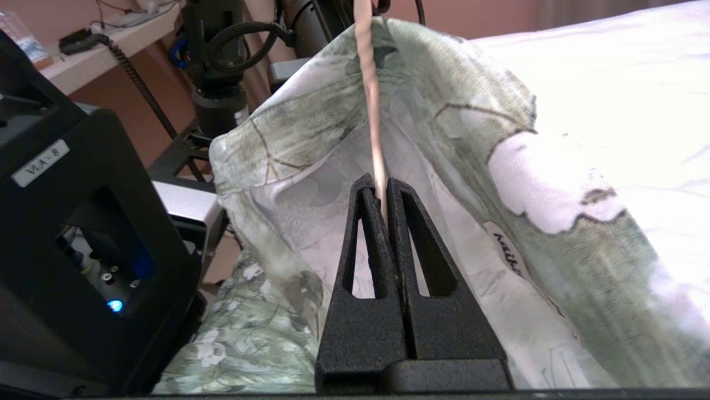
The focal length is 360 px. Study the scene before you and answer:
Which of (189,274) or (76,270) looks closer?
(76,270)

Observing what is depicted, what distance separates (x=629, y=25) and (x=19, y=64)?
2.649 ft

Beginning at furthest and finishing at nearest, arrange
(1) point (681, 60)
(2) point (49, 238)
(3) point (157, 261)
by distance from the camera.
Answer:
1. (1) point (681, 60)
2. (3) point (157, 261)
3. (2) point (49, 238)

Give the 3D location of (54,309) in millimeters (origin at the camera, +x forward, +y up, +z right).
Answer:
(267, -81, -227)

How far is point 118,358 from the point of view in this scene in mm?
343

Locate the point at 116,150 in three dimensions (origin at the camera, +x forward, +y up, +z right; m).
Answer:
(0.292, 0.042, -0.196)

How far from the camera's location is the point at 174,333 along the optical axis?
42.2cm

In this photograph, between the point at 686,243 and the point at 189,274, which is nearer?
the point at 686,243

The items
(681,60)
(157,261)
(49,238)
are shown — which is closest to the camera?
(49,238)

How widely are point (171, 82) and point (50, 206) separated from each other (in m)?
1.147

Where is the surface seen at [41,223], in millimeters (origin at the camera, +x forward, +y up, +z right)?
(242, -15, -214)

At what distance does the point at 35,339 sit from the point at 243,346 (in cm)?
16.1

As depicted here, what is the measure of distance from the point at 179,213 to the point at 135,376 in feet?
0.645

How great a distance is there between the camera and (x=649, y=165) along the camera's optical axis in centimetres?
37.9

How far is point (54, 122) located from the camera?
0.789 feet

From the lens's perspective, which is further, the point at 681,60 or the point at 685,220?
the point at 681,60

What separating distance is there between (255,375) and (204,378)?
0.193 ft

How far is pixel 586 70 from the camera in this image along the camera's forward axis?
1.779 feet

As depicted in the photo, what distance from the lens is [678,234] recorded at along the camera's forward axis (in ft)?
0.951

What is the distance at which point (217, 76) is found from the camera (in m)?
0.512

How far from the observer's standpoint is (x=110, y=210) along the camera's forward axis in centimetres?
31.7

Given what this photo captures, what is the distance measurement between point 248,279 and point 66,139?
0.709 ft

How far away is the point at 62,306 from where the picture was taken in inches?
10.76
